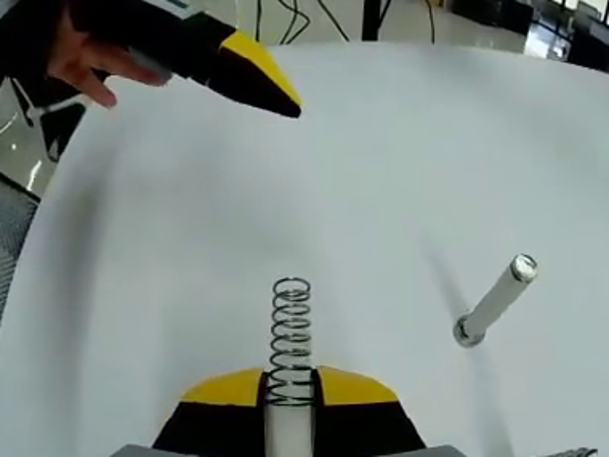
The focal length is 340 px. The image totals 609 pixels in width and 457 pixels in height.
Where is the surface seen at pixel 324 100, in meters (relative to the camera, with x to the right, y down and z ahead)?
(0.019, -0.115, 0.291)

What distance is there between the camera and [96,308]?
0.153 m

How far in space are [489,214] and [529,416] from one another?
0.130 m

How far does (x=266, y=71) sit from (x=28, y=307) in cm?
18.8

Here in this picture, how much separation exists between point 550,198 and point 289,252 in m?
0.207

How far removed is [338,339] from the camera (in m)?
0.148

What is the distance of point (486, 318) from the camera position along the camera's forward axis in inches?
5.11

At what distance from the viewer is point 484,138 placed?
261 mm

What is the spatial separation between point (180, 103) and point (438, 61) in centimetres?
32.1

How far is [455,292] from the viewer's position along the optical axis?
0.164 metres

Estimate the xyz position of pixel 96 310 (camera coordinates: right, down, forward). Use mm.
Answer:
(-109, 44, 152)

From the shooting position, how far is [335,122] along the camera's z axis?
0.872ft

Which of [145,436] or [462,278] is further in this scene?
[462,278]

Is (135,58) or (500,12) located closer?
(135,58)

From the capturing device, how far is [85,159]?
240 mm

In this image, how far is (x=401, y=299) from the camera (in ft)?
0.532

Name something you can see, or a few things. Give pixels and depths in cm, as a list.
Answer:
- spring [292, 319]: 15.4 cm

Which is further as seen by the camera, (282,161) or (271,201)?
(282,161)
